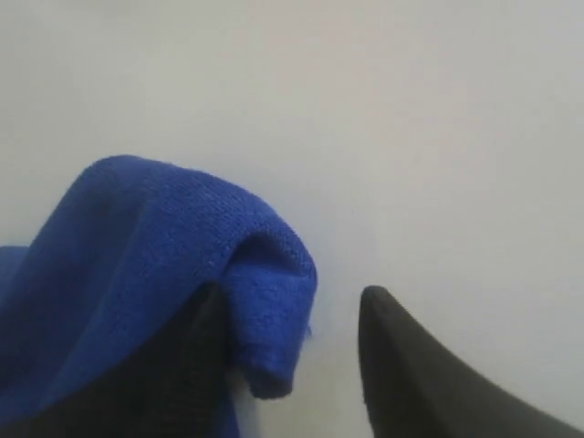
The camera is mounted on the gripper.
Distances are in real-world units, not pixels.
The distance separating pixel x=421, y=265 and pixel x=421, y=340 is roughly 2 inches.
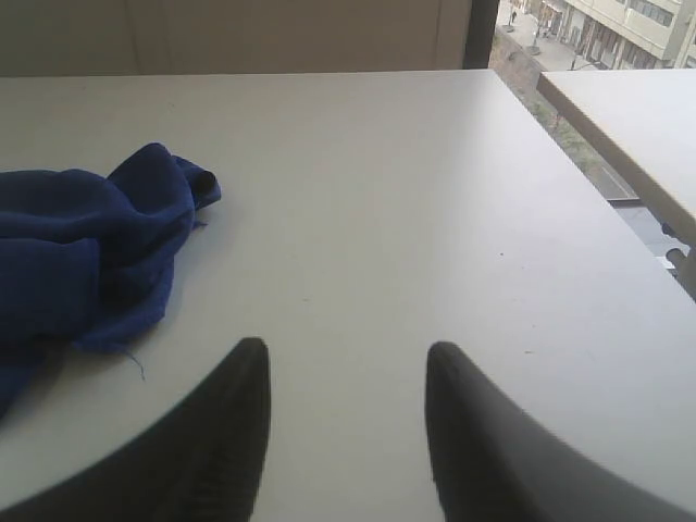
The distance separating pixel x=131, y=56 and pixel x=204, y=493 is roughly 33 inches.
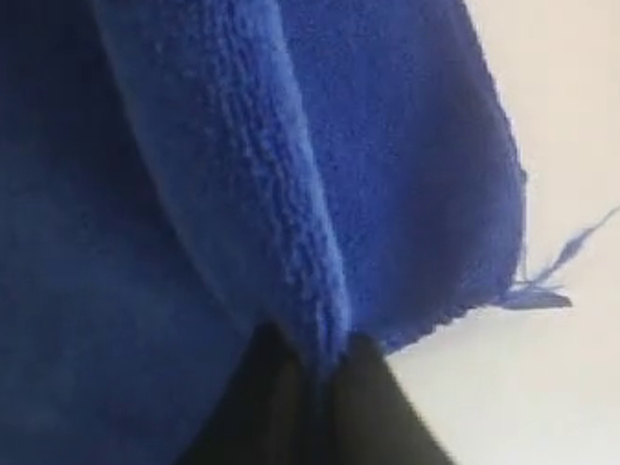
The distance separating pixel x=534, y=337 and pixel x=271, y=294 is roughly 7 inches.
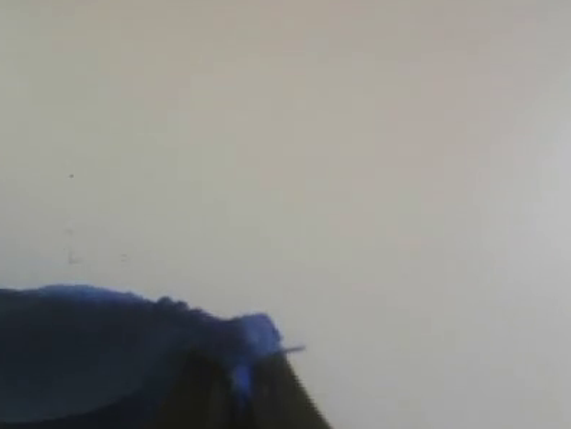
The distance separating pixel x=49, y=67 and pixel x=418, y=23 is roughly 10 inches.
